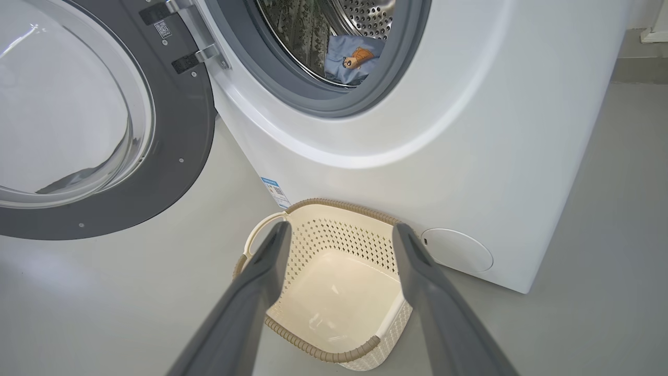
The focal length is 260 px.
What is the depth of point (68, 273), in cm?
78.4
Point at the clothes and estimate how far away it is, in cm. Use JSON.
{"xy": [353, 59], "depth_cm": 37.7}
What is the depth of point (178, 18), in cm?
36.2
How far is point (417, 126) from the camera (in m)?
0.285
